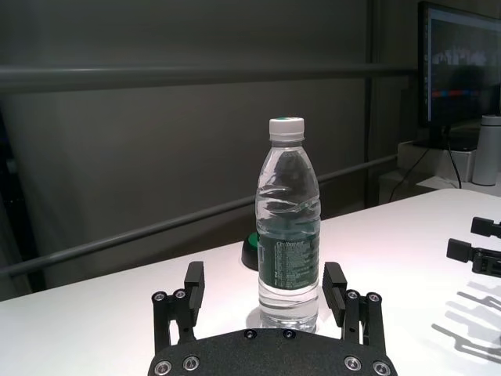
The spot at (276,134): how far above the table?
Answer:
Approx. 0.208 m.
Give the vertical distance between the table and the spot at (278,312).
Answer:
Approx. 0.032 m.
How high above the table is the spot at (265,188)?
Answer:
Approx. 0.158 m.
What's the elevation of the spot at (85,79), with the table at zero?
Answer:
Approx. 0.292 m.
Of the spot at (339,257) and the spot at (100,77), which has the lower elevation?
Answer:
The spot at (339,257).
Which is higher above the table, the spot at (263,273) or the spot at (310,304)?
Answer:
The spot at (263,273).
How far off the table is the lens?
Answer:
Approx. 0.244 m.
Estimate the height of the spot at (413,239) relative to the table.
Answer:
Approx. 0.000 m.
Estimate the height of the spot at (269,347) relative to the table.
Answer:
Approx. 0.164 m.
